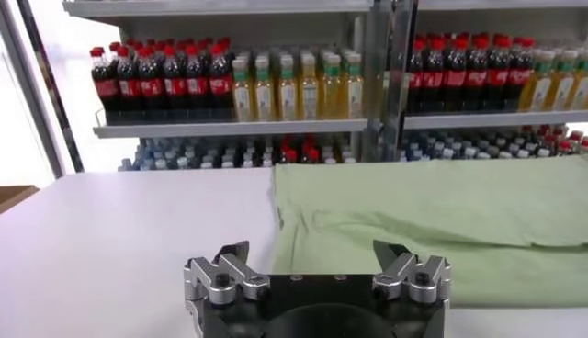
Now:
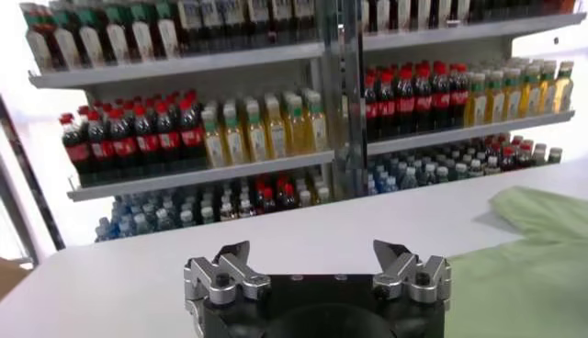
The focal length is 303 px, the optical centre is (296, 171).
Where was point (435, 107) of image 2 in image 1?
[488, 84]
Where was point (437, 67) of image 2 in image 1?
[498, 40]
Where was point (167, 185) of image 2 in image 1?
[190, 133]
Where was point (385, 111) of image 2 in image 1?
[430, 82]
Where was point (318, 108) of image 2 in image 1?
[356, 71]
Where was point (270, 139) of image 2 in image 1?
[301, 97]
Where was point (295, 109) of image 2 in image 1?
[332, 68]
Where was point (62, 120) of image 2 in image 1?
[93, 53]
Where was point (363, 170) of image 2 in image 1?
[396, 145]
